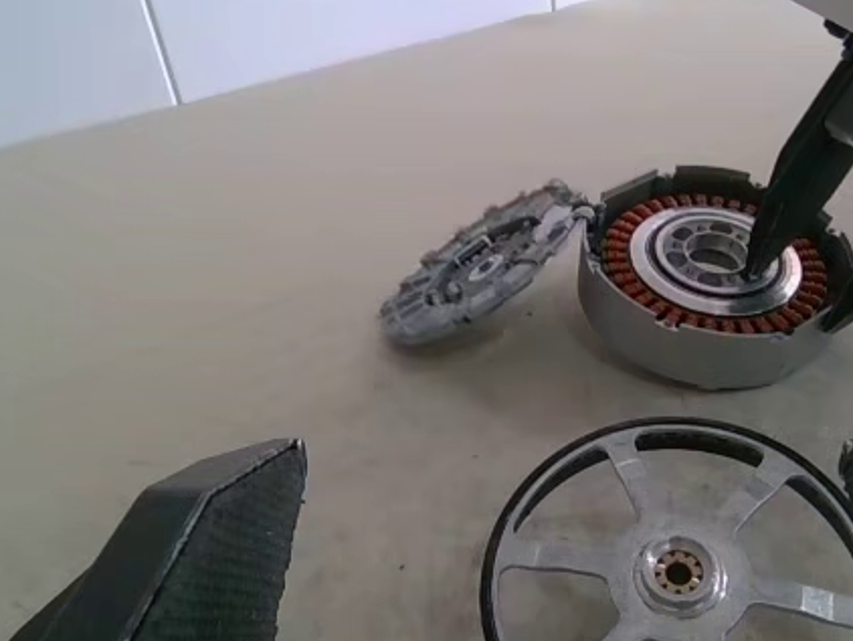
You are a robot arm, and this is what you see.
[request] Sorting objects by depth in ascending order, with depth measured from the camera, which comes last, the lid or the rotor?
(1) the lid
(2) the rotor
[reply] 1
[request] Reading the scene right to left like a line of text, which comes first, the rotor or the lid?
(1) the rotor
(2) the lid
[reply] 1
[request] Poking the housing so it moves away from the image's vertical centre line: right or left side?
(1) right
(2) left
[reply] 2
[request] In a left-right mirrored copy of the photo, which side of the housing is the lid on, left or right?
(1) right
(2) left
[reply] 1
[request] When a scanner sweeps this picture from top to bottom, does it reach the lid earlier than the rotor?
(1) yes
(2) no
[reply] 1
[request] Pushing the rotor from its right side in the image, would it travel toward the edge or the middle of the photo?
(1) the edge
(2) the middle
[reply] 2
